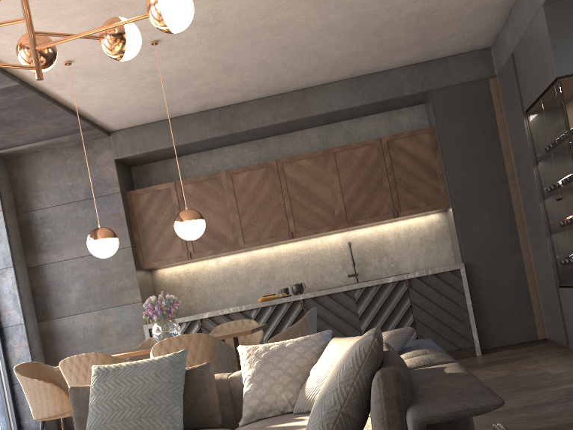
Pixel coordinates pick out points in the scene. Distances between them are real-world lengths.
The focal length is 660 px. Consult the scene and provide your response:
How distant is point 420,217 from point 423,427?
5.80 metres

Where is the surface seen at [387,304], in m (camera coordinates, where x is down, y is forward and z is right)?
(0.92, 6.72, 1.03)

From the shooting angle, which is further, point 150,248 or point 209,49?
point 150,248

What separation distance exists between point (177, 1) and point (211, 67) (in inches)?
131

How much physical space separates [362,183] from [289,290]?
1.44m

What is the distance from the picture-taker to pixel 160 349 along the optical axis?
13.8ft

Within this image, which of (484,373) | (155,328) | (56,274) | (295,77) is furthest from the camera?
(56,274)

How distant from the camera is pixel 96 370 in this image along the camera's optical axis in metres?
3.40

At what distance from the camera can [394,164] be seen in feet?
23.2

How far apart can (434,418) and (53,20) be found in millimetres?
4019

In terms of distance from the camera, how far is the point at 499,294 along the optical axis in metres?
6.65

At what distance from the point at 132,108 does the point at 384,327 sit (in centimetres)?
332

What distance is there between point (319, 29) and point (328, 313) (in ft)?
9.04

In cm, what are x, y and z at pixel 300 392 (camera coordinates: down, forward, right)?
(85, 311, 6)

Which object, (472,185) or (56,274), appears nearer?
(472,185)

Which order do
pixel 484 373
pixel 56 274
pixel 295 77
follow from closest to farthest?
pixel 484 373 → pixel 295 77 → pixel 56 274

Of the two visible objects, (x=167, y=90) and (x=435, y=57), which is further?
(x=435, y=57)

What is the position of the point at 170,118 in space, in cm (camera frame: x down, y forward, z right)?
(-101, 727, -123)

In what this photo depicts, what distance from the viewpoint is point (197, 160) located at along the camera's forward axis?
303 inches

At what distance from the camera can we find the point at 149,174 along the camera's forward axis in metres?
7.74

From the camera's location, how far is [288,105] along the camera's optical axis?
7.13 meters

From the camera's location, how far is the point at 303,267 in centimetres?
742

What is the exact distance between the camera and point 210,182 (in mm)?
7294
